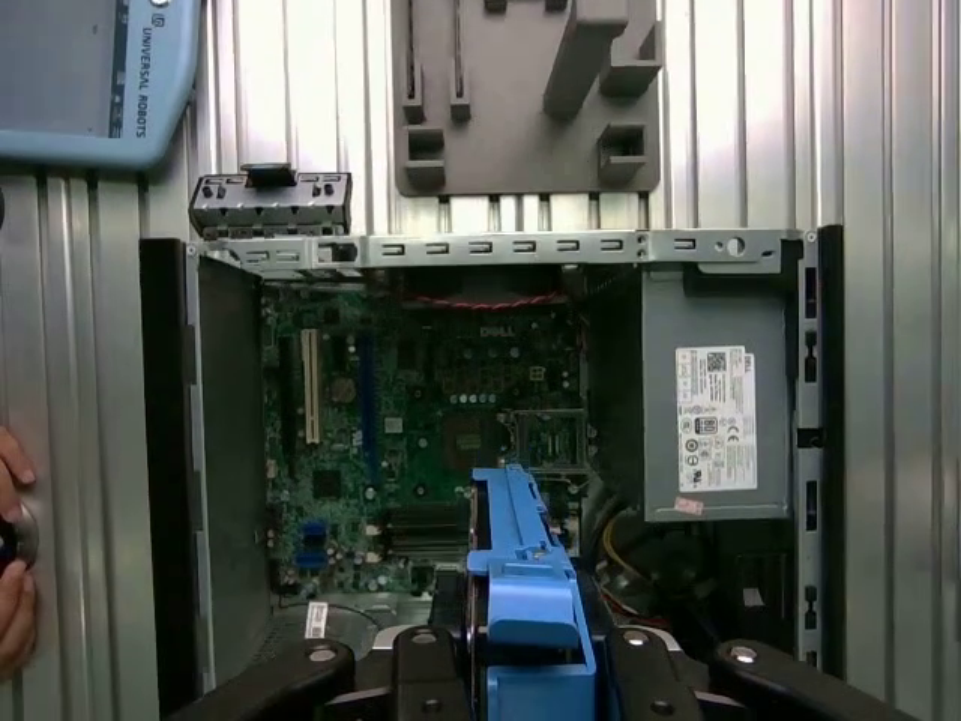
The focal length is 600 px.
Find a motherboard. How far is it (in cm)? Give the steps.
Position in the image: (392, 397)
Edge pixels: (266, 441), (592, 432)
Apparent span = sqrt((592 - 266)**2 + (441 - 432)**2) = 326 px
Actual span ~ 24.9 cm
Distance from the camera = focal length * actual span / apparent span = 600 * 24.9 / 326 = 45.8 cm
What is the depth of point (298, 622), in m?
0.453
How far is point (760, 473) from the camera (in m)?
0.319
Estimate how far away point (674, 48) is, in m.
0.472
